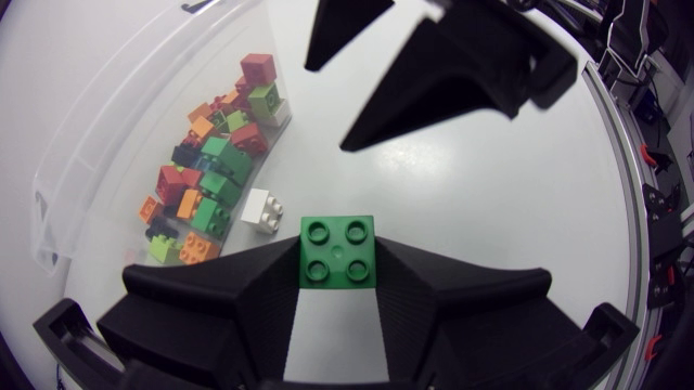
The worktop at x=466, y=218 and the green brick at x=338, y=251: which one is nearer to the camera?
the green brick

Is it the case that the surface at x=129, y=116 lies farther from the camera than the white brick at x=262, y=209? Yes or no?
no

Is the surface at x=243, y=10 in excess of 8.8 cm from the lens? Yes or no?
yes

